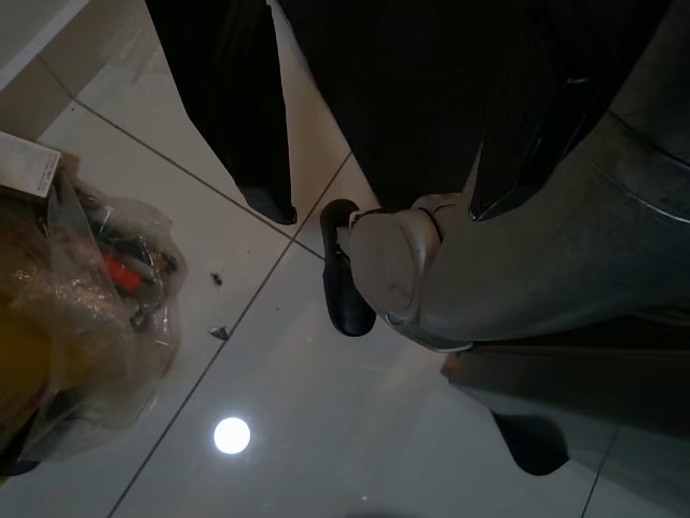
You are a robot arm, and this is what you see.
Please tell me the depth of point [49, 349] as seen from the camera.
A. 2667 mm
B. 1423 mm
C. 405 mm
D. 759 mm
C.
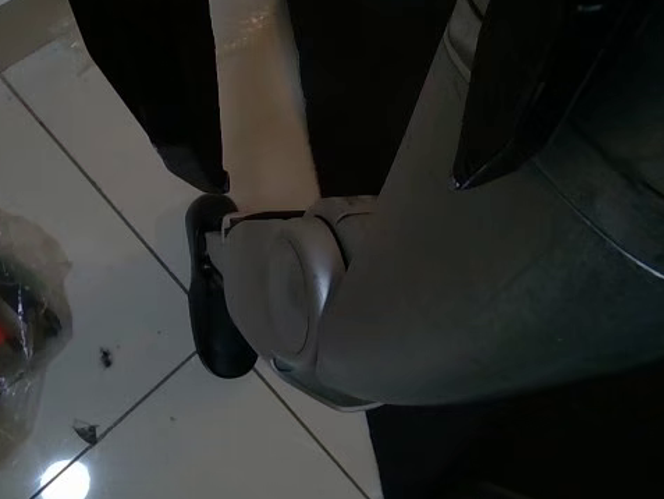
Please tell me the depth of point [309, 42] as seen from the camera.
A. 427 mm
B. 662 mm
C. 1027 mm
B.
